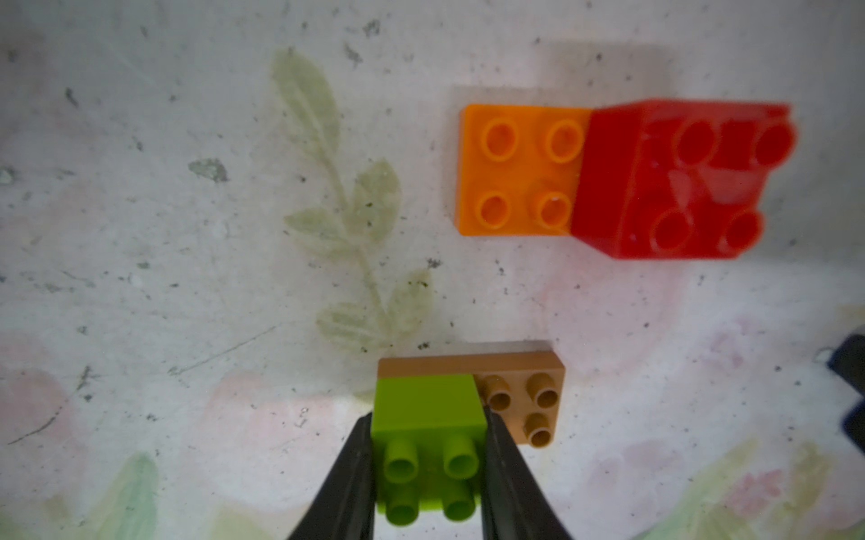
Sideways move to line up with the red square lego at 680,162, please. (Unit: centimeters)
Right 5 centimeters.

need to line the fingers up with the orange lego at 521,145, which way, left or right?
Right.

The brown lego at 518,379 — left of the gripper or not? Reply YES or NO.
NO.

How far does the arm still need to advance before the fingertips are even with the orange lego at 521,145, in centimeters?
2 centimeters.

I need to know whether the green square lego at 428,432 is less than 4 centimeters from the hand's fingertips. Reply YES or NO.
YES.

